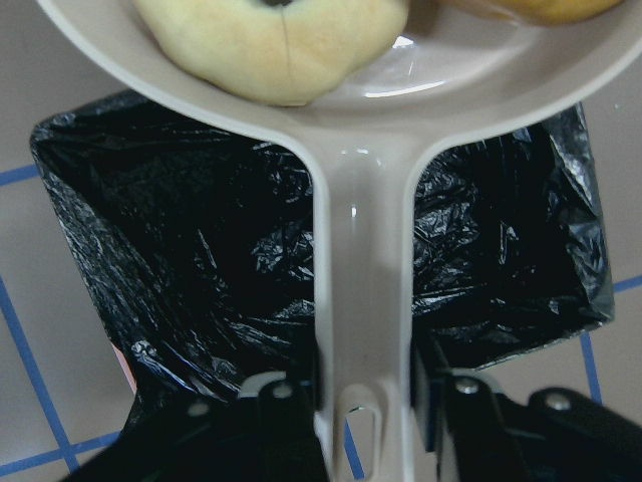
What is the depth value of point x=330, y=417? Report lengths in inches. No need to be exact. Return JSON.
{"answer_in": 6}
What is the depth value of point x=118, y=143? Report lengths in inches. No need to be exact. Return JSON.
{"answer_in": 11}
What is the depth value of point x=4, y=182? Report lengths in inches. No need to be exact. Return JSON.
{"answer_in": 15}
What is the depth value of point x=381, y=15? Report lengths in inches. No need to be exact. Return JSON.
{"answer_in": 6}
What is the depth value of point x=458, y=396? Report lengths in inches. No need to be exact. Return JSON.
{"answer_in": 4}
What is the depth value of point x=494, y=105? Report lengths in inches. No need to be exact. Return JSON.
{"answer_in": 7}
